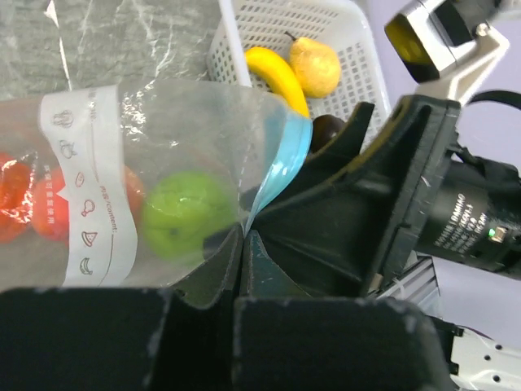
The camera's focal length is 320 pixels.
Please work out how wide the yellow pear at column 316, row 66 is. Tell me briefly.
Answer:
My estimate is 63 mm.
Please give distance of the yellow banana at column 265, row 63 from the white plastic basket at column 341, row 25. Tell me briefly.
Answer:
Best guess: 134 mm.
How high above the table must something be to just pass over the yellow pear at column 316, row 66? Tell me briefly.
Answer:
It reaches 76 mm.
